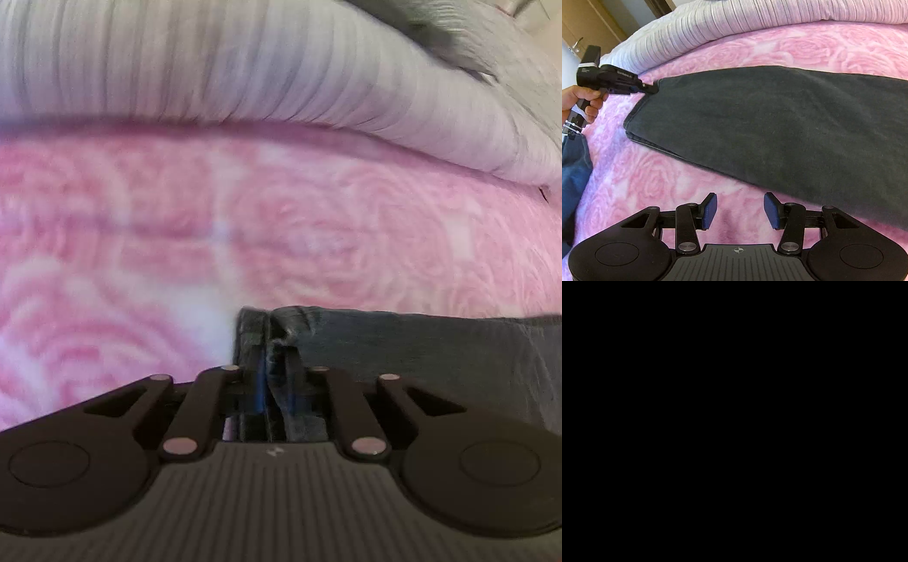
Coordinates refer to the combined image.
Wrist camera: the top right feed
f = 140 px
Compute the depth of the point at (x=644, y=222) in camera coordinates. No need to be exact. Estimated at 3in.
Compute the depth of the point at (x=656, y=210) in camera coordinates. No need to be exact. Estimated at 3in.
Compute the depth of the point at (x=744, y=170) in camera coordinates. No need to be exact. Estimated at 6in.
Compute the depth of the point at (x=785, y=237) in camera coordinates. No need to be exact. Estimated at 2in.
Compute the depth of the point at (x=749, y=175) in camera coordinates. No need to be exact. Estimated at 6in.
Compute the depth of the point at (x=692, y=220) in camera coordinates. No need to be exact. Estimated at 3in.
